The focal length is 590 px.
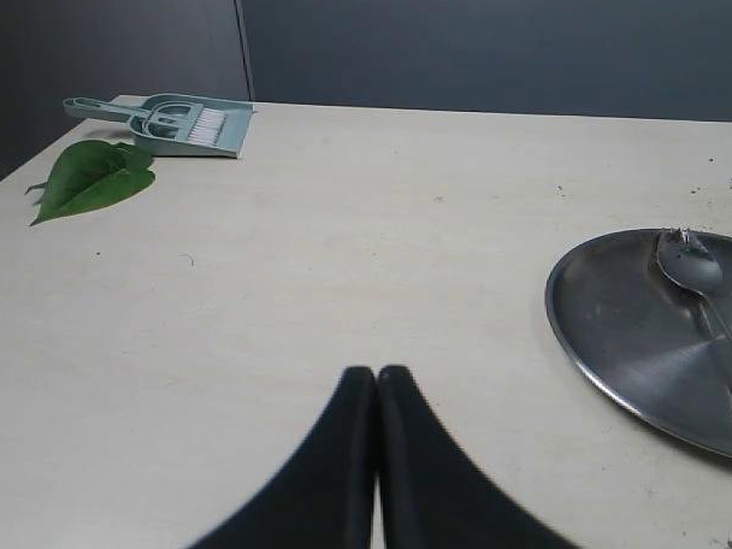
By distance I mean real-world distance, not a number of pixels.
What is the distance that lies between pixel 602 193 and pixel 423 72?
518 mm

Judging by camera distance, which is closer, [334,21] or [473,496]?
[473,496]

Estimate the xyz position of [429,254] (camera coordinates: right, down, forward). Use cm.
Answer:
(4.8, -1.5, 44.6)

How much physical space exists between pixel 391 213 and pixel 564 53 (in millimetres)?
563

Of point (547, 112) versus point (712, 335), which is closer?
point (712, 335)

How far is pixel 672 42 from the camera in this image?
2.809ft

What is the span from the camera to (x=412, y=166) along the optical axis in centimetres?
55.6

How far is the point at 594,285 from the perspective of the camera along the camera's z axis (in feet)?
1.315

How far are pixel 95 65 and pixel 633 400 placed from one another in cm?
108.1

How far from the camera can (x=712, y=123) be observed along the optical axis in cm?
62.4

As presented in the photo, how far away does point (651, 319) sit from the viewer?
383mm

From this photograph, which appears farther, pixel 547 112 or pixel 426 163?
pixel 547 112

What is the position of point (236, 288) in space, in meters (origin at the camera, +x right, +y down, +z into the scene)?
(-0.091, 0.010, 0.417)

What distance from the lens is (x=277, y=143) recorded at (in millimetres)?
601

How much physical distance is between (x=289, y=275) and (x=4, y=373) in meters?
0.183

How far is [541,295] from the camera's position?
407 millimetres

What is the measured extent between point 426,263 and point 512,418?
0.145 meters

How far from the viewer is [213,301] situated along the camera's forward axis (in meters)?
0.406

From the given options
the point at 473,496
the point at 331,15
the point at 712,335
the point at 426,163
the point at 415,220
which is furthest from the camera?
the point at 331,15

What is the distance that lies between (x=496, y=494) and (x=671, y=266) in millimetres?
380

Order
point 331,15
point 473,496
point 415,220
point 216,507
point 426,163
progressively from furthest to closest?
point 331,15 → point 426,163 → point 415,220 → point 216,507 → point 473,496

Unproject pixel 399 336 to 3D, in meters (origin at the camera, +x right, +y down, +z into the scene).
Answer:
(0.021, 0.039, 0.377)

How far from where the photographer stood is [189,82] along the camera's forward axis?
106.2 cm
